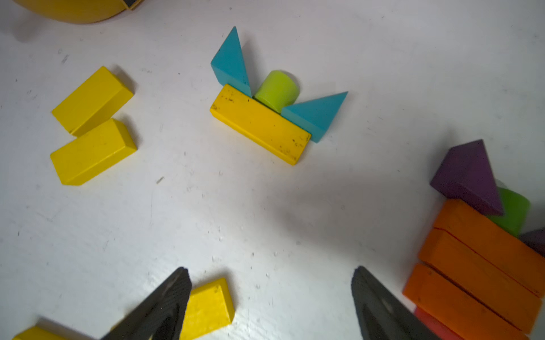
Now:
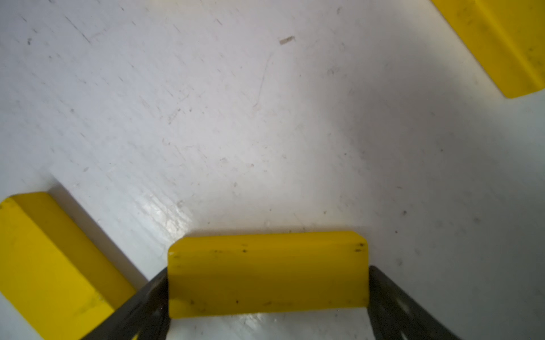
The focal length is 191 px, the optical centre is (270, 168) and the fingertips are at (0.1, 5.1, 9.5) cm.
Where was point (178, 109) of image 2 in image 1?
[107, 241]
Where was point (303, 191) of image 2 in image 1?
[190, 263]
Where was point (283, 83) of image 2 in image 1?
[163, 204]
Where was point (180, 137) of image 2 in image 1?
[111, 256]
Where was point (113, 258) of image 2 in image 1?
out of view
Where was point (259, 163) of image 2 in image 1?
[160, 256]
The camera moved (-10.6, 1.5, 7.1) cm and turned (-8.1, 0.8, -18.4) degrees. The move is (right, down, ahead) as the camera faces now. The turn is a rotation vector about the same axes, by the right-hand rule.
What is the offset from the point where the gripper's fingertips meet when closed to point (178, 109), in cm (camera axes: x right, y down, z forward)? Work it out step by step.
Same point in image 1: (107, 241)
Lens distortion: small
With the camera's turn undone = (107, 241) rotated by (8.1, -0.8, 18.4) degrees = (96, 159)
Parallax in x = 96 − 178 = -82 px
Pixels from centre = 96 − 270 = -174 px
Depth = (focal length × move right − pixels from centre × move ahead) / parallax = (191 × (-10.6) − (-174) × 7.1) / (-82) = (-2024.6 − (-1235.4)) / (-82) = -789.2 / (-82) = 9.6 cm
Right of the camera ≈ -4.6 cm
Down from the camera ≈ -2.7 cm
From the fingertips = (right, down, depth) − fingertips = (-4.6, -2.7, 9.6) − (0.1, 5.1, 9.5) = (-4.7, -7.8, 0.1) cm
Between the fingers? no
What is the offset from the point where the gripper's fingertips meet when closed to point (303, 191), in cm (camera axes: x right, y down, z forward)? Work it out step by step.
Same point in image 1: (190, 263)
Lens distortion: small
With the camera's turn undone = (190, 263) rotated by (8.1, -0.8, 18.4) degrees = (170, 204)
Parallax in x = 170 − 303 = -133 px
Pixels from centre = 170 − 270 = -100 px
Depth = (focal length × move right − pixels from centre × move ahead) / parallax = (191 × (-10.6) − (-100) × 7.1) / (-133) = (-2024.6 − (-710)) / (-133) = -1314.6 / (-133) = 9.9 cm
Right of the camera = (x − centre x) × depth / focal length = (303 − 270) × 9.9 / 191 = 1.7 cm
Down from the camera = (y − centre y) × depth / focal length = (191 − 168) × 9.9 / 191 = 1.2 cm
From the fingertips = (right, down, depth) − fingertips = (1.7, 1.2, 9.9) − (0.1, 5.1, 9.5) = (1.6, -3.9, 0.4) cm
Between the fingers? no
